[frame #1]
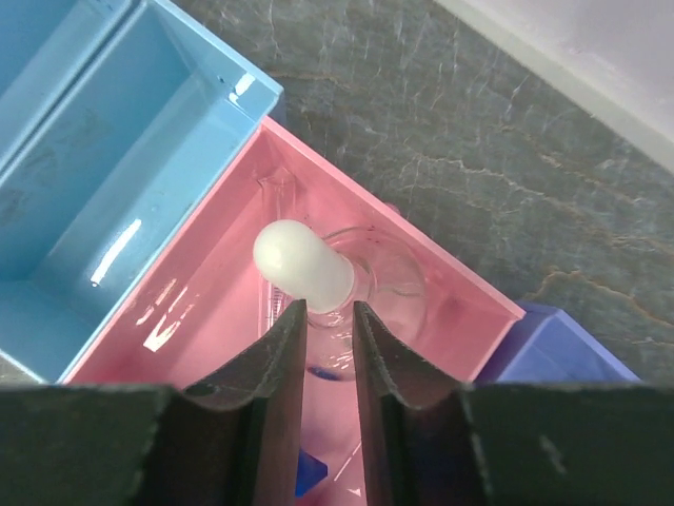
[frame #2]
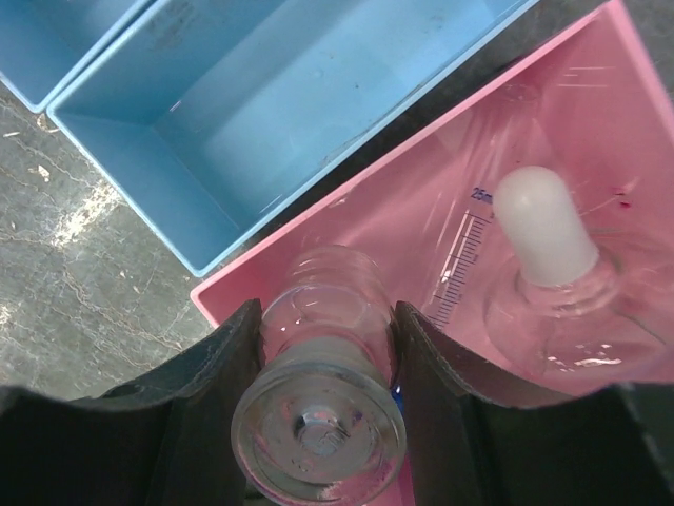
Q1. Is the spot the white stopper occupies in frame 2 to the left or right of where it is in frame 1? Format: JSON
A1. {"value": "right"}

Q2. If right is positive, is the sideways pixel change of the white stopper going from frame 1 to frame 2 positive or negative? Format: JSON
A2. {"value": "positive"}

